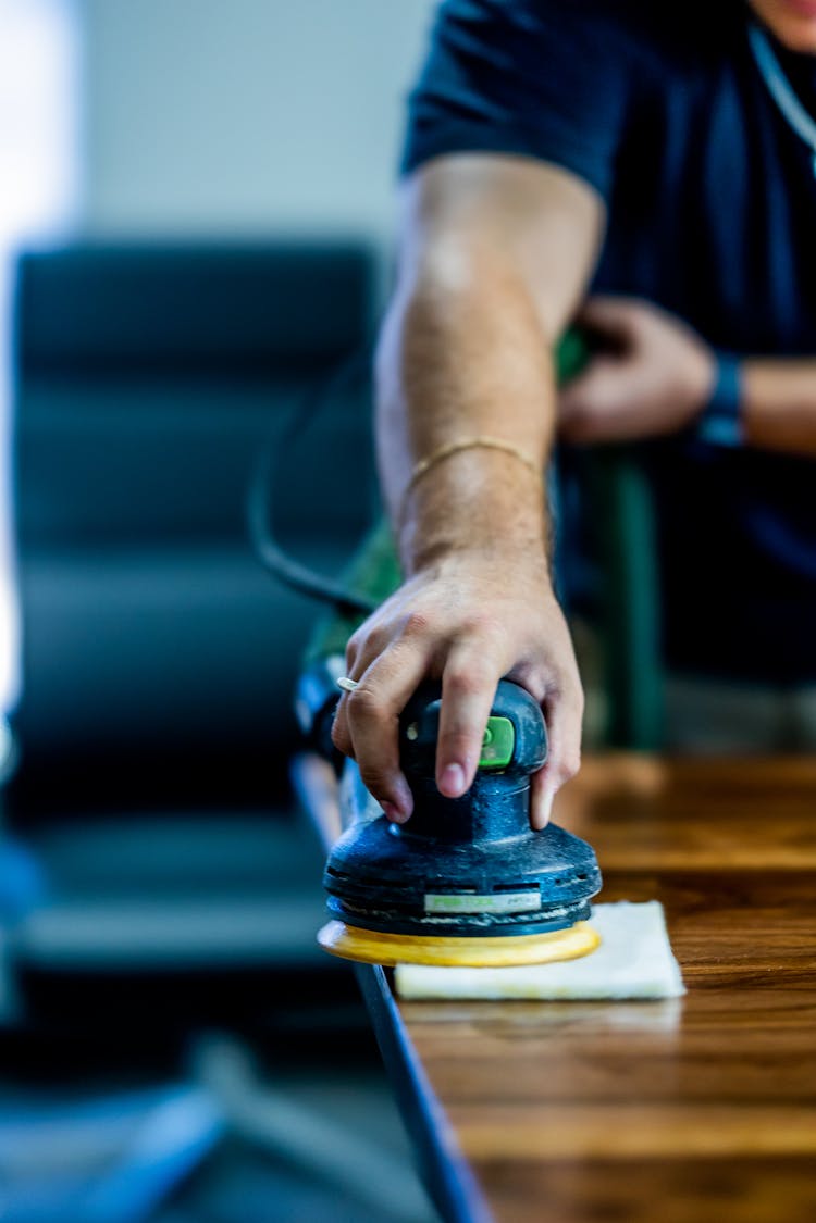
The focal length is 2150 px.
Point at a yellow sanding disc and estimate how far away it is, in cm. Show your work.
Location: (456, 948)
Edge pixels: (320, 943), (598, 946)
Size in the image = √((598 − 320)² + (946 − 943)²) = 278 px
Physical size ≈ 12.6 cm
Distance = focal length × physical size / size in the image = 2150 × 12.6 / 278 = 97.4 cm
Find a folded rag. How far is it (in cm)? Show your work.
Location: (570, 978)
Edge pixels: (396, 990), (670, 949)
Size in the image = √((670 − 396)² + (990 − 949)²) = 277 px
Physical size ≈ 12.3 cm
Distance = focal length × physical size / size in the image = 2150 × 12.3 / 277 = 95.5 cm
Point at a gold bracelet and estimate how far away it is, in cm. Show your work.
Location: (466, 446)
Edge pixels: (411, 472), (520, 447)
Size in the image = √((520 − 411)² + (472 − 447)²) = 112 px
Physical size ≈ 6.5 cm
Distance = focal length × physical size / size in the image = 2150 × 6.5 / 112 = 124.8 cm
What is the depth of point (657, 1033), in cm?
91.5
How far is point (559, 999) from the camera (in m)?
0.949
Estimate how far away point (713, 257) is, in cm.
175.8
